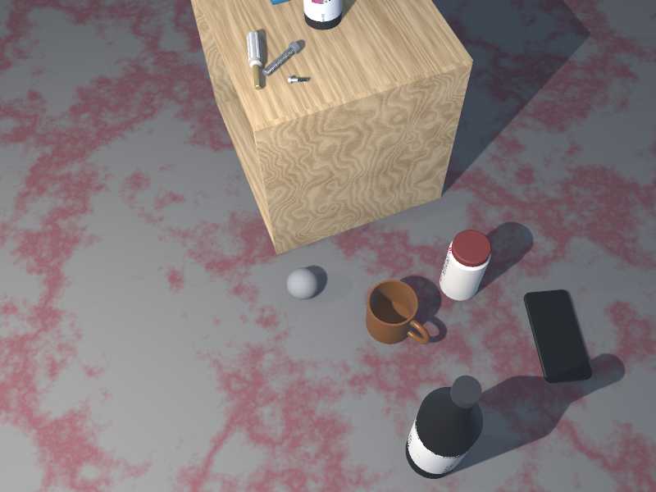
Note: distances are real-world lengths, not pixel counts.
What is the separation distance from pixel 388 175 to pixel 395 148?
0.221 feet

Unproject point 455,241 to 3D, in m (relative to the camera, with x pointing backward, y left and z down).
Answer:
(-0.948, -0.187, -0.007)

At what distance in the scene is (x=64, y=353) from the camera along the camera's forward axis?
3.321 feet

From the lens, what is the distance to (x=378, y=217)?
3.665 ft

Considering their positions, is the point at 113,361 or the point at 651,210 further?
the point at 651,210

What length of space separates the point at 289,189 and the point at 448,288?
29.7 centimetres

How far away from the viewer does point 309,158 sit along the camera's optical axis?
901 mm

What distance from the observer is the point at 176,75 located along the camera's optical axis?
129.8 cm

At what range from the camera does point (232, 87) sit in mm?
1223

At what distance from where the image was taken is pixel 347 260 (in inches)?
42.65

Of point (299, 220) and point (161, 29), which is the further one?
point (161, 29)

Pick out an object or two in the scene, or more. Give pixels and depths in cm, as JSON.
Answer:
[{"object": "bolt", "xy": [282, 58], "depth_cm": 85.6}, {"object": "bottle", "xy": [445, 428], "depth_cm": 72.7}]

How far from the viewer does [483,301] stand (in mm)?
1042

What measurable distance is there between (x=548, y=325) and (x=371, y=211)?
0.34m

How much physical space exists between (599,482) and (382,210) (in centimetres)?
52.5

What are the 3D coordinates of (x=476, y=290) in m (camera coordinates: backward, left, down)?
(-1.029, -0.236, 0.071)

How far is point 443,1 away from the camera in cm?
138.9

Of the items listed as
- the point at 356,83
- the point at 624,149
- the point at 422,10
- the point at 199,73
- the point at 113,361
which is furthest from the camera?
the point at 199,73
